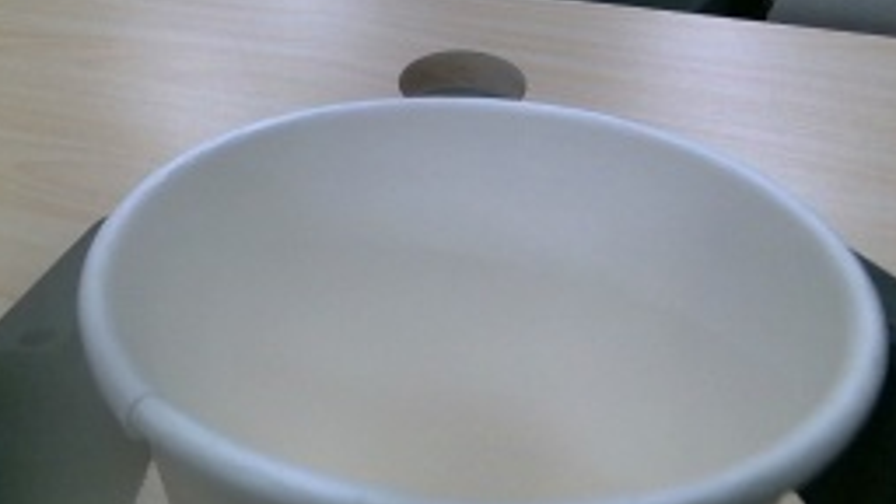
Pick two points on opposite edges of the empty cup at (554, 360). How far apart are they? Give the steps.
Real span ~ 6.8 cm
Opposite edges: (89, 360), (883, 360)
Apparent span = 883 - 89 = 794 px
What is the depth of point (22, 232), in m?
0.24
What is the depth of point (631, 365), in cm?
9.6
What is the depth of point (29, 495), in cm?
6.8
